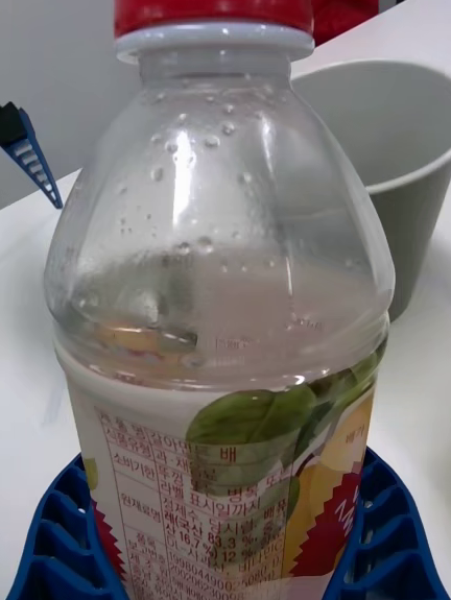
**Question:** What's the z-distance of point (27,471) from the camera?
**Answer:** Approximately 46.4 cm.

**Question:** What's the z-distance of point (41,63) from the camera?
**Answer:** Approximately 101.3 cm.

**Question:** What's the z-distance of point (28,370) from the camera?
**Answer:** Approximately 55.8 cm.

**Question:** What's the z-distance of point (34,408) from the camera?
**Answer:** Approximately 51.7 cm.

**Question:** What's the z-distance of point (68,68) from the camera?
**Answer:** Approximately 105.4 cm.

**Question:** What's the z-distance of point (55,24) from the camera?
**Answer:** Approximately 97.6 cm.

